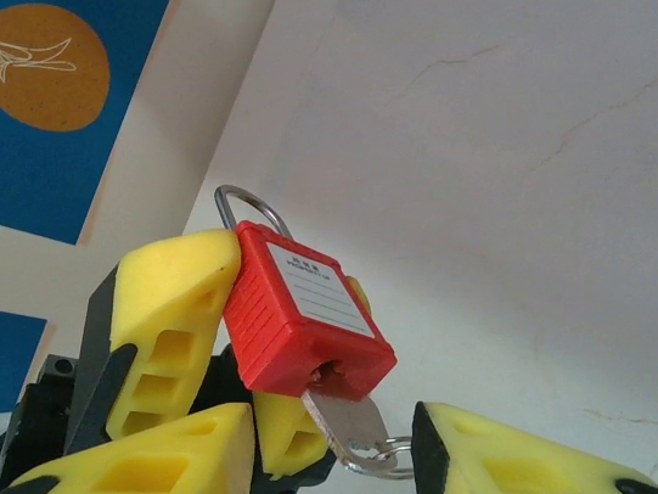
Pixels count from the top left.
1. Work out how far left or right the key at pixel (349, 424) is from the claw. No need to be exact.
4 millimetres right
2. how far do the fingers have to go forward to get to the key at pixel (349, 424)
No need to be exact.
around 14 millimetres
